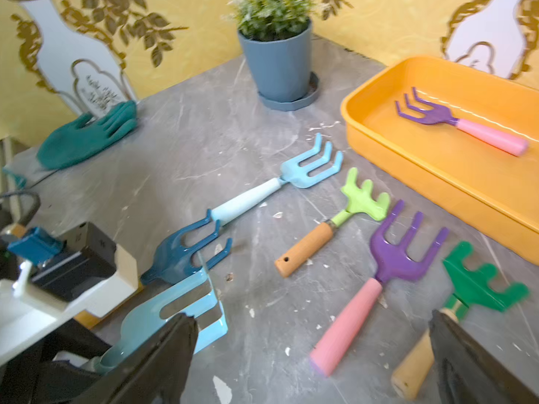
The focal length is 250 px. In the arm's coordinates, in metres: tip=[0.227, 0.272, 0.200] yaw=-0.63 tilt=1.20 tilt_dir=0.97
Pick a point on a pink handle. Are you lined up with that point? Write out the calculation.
Pink handle: at (330, 349)
Spot straight below the gripper: (314, 385)
Gap right in the image ≈ 0.017 m
Gap up in the image ≈ 0.024 m
Image right, in the arm's axes = (cos(yaw), sin(yaw)) = (cos(-0.63), sin(-0.63)) = (0.808, -0.589)
Image up, in the arm's axes = (-sin(yaw), cos(yaw)) = (0.589, 0.808)
Move = gap right · image right + gap up · image up = 0.017 · (0.808, -0.589) + 0.024 · (0.589, 0.808) = (0.028, 0.009) m
Goal = tip + move = (0.227, 0.272) + (0.028, 0.009) = (0.255, 0.281) m
Length of the move = √(0.028² + 0.009²) = 0.029 m
Lined up (within 0.02 m)? 0.029 ≥ 0.02, so no
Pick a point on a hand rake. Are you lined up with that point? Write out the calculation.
Hand rake: at (473, 292)
Spot straight below the gripper: (314, 385)
Gap right in the image ≈ 0.177 m
Gap up in the image ≈ 0.077 m
Image right, in the arm's axes = (cos(yaw), sin(yaw)) = (cos(-0.63), sin(-0.63)) = (0.808, -0.589)
Image up, in the arm's axes = (-sin(yaw), cos(yaw)) = (0.589, 0.808)
Move = gap right · image right + gap up · image up = 0.177 · (0.808, -0.589) + 0.077 · (0.589, 0.808) = (0.188, -0.042) m
Goal = tip + move = (0.227, 0.272) + (0.188, -0.042) = (0.415, 0.230) m
Length of the move = √(0.188² + (-0.042)²) = 0.193 m
Lined up (within 0.02 m)? 0.193 ≥ 0.02, so no
